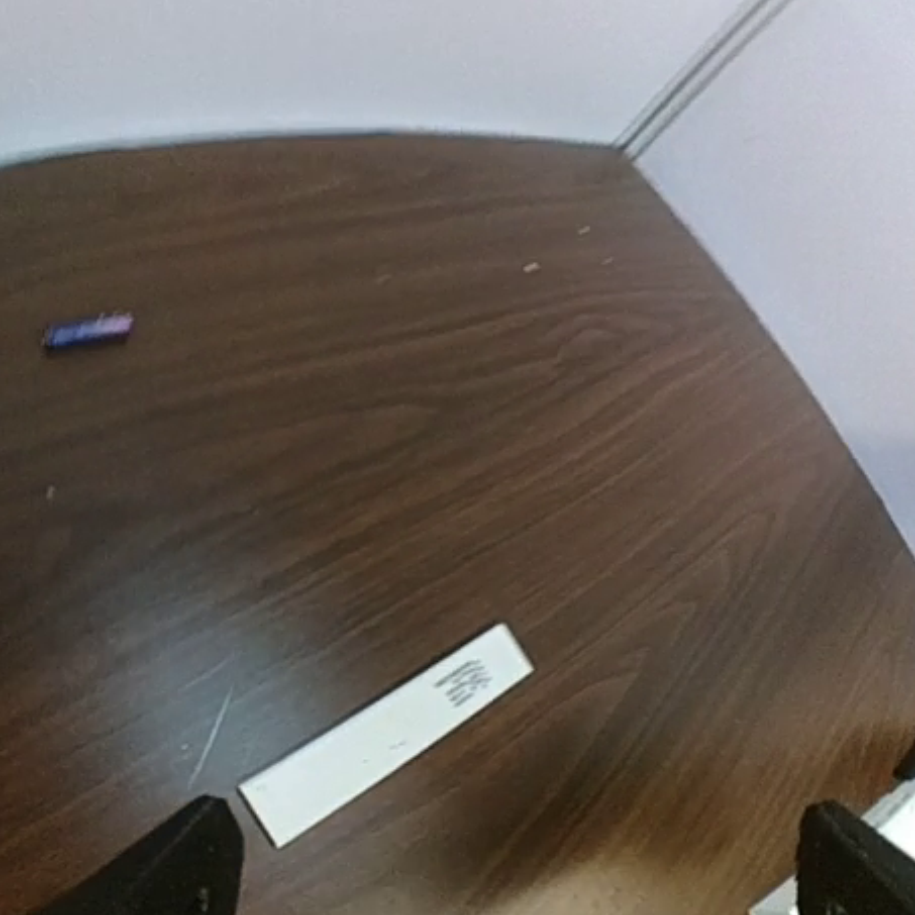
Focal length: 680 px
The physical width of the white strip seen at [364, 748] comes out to 29 mm.
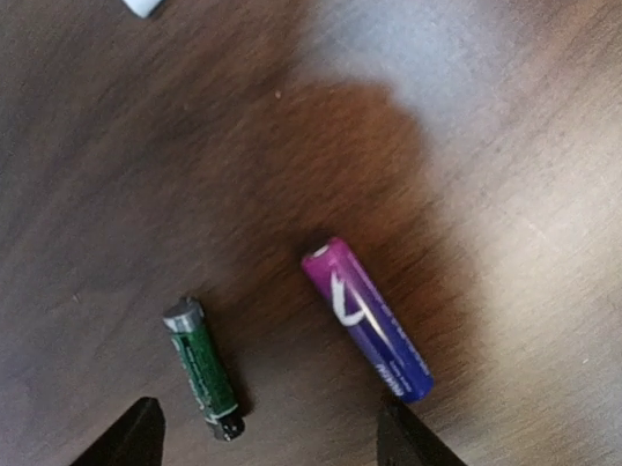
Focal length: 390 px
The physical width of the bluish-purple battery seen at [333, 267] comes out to 10 mm.
